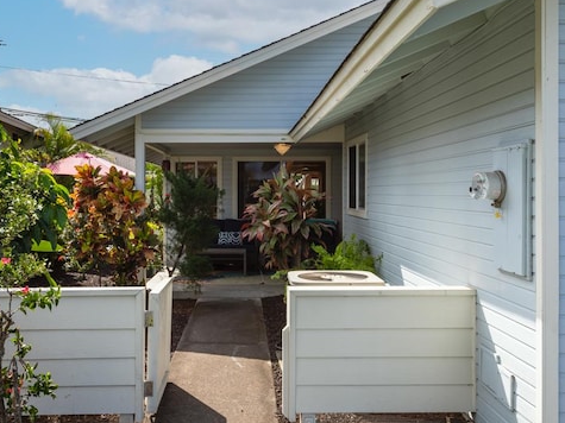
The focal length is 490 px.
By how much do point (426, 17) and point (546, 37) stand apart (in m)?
0.72

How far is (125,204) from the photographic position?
5938 mm

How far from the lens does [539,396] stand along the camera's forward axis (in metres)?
2.66

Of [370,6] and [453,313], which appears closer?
[453,313]

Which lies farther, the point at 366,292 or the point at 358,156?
the point at 358,156

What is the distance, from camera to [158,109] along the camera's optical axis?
26.1 feet

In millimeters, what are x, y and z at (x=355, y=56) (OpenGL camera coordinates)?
(501, 1080, -3452)

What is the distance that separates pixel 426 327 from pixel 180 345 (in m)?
2.84

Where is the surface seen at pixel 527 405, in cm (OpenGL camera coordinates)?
(132, -105, -279)

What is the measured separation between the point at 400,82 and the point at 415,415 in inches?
132

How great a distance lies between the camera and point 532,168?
2.77 m

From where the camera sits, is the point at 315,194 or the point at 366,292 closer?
the point at 366,292

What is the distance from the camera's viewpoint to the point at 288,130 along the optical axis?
8.20 meters

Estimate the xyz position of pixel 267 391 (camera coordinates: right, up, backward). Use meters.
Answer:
(-0.13, -1.49, -4.10)

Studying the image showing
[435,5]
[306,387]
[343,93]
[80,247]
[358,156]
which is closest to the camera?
[435,5]

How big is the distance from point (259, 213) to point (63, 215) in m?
2.99

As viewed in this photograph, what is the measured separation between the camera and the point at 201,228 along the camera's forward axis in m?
7.71

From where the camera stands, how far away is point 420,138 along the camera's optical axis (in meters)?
4.84

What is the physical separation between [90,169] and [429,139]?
418 centimetres

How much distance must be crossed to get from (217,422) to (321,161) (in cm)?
854

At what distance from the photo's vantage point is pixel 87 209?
604cm

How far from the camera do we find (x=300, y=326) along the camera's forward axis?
10.7 ft

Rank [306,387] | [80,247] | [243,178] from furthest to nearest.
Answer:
1. [243,178]
2. [80,247]
3. [306,387]
